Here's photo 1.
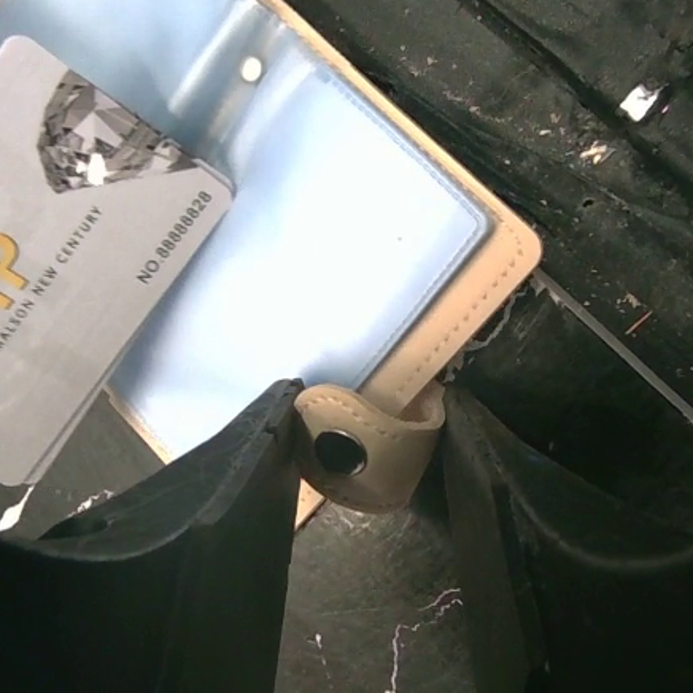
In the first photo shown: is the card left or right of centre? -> Left
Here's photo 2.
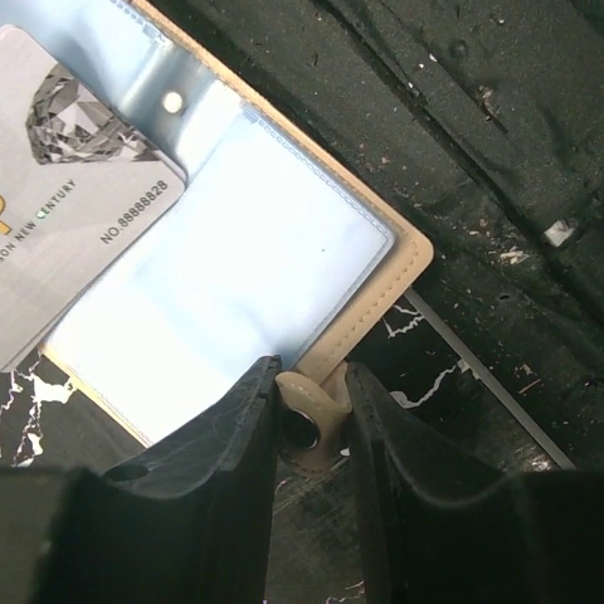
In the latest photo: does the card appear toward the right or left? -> Left
